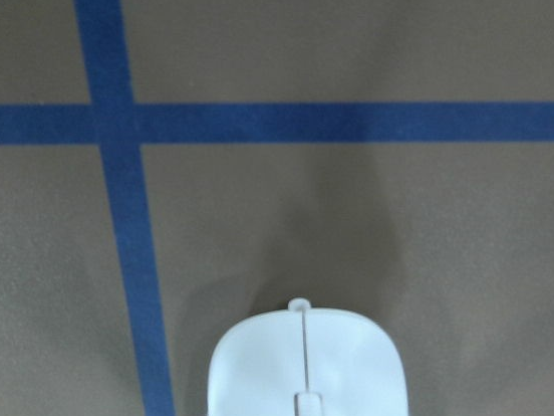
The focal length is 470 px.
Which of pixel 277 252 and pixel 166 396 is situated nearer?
pixel 277 252

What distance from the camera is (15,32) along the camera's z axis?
101 mm

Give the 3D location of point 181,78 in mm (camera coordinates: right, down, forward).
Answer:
(-22, -29, 106)

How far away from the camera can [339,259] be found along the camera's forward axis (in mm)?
128

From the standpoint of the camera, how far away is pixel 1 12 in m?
0.099

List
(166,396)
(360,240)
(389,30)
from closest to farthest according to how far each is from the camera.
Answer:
(389,30) → (360,240) → (166,396)

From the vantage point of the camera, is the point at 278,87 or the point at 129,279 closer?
the point at 278,87

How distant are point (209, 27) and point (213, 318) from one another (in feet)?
0.262

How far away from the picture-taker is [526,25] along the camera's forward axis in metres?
0.102

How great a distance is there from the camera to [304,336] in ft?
0.413

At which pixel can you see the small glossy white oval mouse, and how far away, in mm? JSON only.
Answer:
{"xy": [308, 384], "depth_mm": 125}

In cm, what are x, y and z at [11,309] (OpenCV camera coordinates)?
(-7.7, 3.0, 13.4)

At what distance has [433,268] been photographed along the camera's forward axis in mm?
130

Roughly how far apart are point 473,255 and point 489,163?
0.027 meters

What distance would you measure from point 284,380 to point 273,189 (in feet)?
0.169

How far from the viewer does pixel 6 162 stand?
0.114m

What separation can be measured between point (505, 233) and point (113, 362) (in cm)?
12.1

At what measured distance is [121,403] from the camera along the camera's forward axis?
0.152 m
